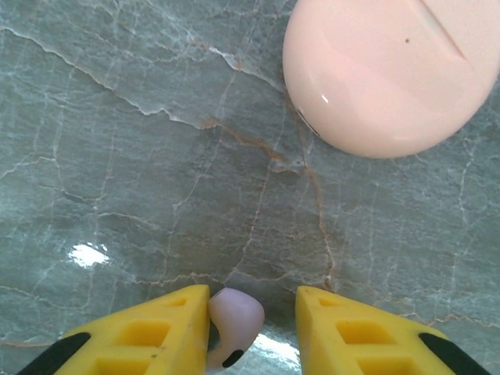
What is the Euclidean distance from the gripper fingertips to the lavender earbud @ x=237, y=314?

Approximately 1.1 cm.

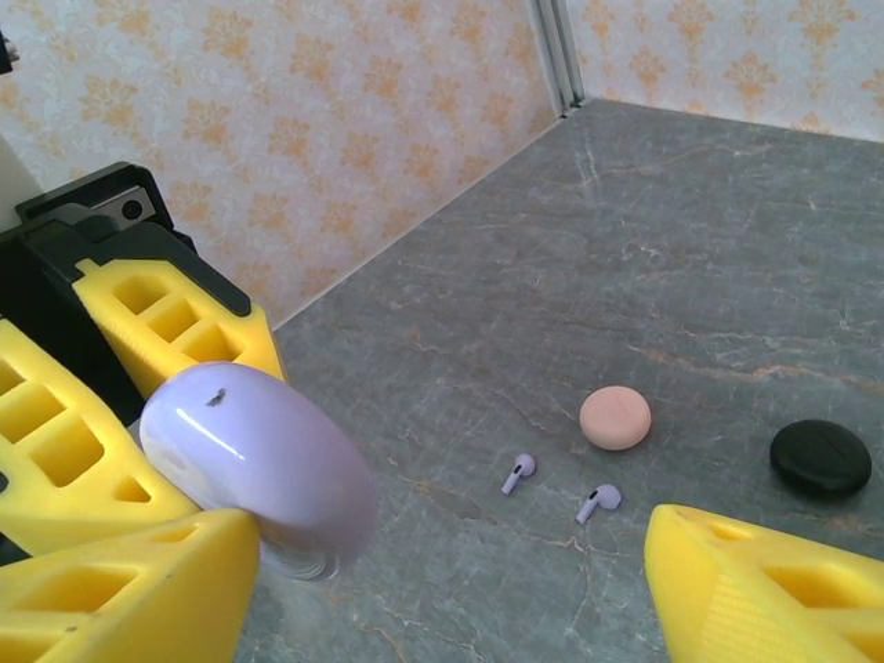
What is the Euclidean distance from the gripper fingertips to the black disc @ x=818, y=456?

Approximately 30.7 cm.

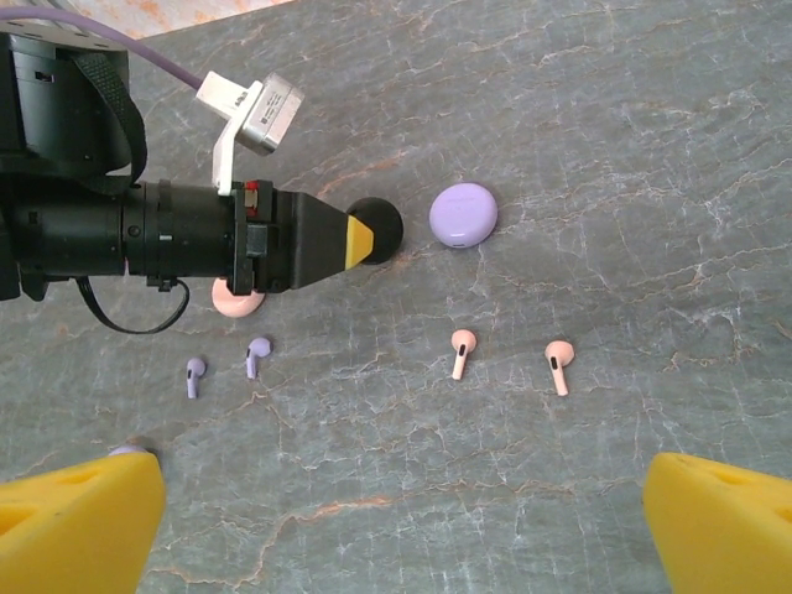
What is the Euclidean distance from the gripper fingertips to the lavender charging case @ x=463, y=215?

Approximately 26.7 cm.

